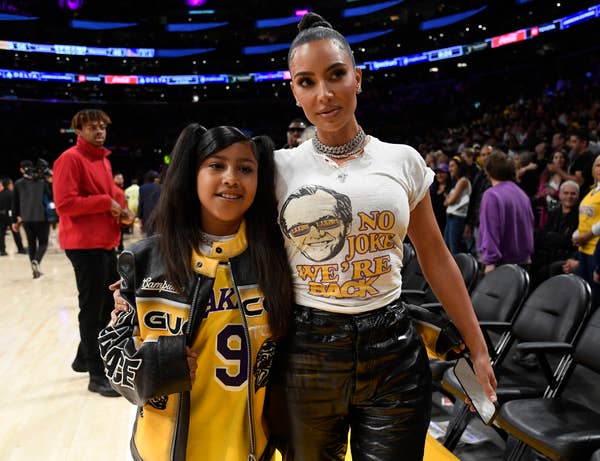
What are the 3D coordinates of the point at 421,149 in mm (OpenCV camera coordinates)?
(3102, -2068, 13406)

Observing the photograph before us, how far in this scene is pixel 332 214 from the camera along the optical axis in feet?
3.98

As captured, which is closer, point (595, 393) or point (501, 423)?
point (501, 423)

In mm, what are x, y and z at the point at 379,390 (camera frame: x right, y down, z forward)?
(185, 373, 1225)

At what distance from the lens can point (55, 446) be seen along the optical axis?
106 inches

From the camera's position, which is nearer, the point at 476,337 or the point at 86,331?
the point at 476,337

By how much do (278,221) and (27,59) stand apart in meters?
22.5

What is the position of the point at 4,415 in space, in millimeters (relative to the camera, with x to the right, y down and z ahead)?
(-1699, 1064, 3020)

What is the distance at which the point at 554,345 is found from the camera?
2.22m

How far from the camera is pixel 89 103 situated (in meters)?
22.0

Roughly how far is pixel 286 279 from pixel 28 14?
23.6m

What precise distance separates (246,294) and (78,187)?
221 cm

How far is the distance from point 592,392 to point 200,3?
23530 millimetres

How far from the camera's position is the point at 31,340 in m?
4.37

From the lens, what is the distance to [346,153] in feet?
4.27

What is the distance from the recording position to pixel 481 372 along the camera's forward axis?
1.42m

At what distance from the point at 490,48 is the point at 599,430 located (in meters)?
16.2

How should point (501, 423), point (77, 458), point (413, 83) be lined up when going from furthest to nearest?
1. point (413, 83)
2. point (77, 458)
3. point (501, 423)

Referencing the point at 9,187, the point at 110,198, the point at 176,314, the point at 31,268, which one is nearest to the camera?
the point at 176,314

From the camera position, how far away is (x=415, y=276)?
3883 millimetres

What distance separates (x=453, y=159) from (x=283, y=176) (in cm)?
496

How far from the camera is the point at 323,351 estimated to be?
1203 millimetres
